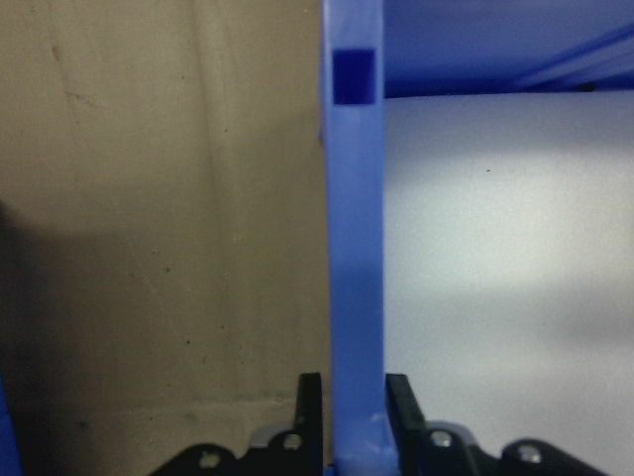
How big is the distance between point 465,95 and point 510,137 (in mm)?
29

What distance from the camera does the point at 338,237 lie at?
0.096m

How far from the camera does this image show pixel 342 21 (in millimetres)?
88

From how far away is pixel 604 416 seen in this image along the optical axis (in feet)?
0.785

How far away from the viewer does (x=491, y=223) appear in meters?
0.222

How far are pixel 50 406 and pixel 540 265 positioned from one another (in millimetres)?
267

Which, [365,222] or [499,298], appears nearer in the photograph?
[365,222]

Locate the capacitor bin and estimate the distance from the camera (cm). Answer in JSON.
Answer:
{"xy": [354, 198], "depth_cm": 9.5}

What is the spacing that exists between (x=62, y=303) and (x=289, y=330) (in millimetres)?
118

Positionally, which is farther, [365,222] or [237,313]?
[237,313]

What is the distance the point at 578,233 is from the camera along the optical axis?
0.223m

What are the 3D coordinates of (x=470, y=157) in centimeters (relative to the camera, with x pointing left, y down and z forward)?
(-7.0, -3.8, 21.7)

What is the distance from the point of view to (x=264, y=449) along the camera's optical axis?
11.1 cm

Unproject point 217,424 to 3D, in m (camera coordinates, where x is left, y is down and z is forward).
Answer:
(0.056, 0.102, 0.249)

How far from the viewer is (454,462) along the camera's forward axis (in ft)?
0.337

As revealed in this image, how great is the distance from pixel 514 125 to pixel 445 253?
0.068 metres

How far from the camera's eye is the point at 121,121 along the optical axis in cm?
22.2

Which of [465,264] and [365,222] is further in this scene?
[465,264]
